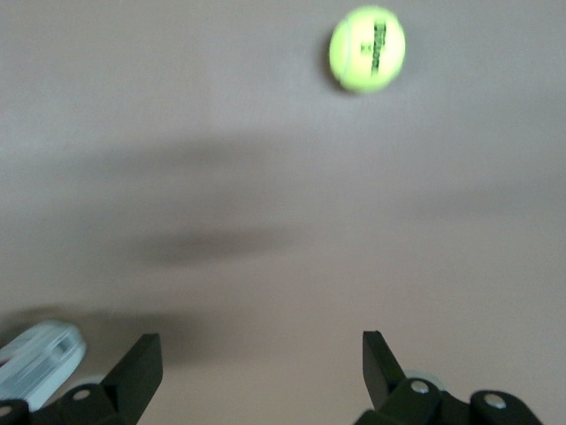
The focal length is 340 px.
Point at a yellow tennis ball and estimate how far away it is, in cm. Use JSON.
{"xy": [366, 52], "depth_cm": 28.8}
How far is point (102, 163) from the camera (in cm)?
36.5
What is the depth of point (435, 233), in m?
0.398
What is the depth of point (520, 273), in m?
0.415
